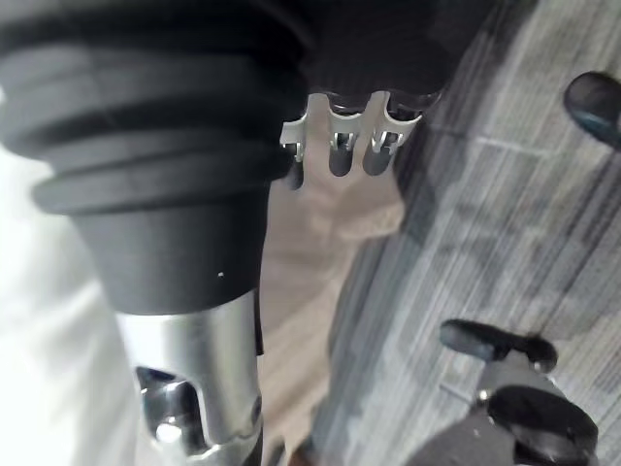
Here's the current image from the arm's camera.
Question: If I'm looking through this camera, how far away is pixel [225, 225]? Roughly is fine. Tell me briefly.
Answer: Close to 6 cm.

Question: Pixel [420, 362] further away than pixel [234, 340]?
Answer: Yep.

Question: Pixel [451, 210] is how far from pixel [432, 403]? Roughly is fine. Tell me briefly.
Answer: Around 48 cm, point to point.

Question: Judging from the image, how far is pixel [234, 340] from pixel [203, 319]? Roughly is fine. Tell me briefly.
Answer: 1 cm

